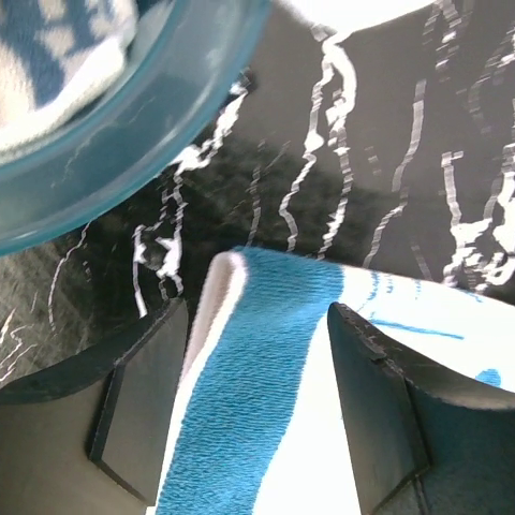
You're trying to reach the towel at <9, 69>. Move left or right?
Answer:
Left.
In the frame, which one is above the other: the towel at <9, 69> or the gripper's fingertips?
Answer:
The towel at <9, 69>.
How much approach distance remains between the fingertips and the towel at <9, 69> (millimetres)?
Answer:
24 millimetres.
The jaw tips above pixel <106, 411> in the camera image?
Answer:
Yes.
